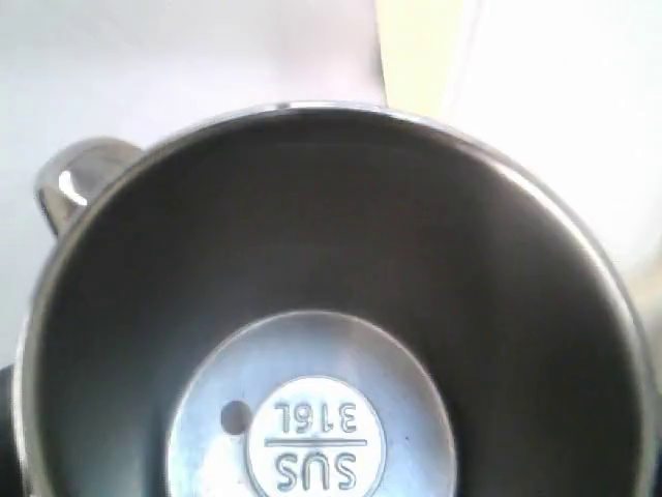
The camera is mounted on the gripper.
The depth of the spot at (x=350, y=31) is forty-nine centimetres.
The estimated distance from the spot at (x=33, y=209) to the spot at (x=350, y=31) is thirty-two centimetres.
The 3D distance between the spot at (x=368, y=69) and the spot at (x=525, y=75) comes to seventeen centimetres.
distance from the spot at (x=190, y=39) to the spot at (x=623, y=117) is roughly thirty-two centimetres
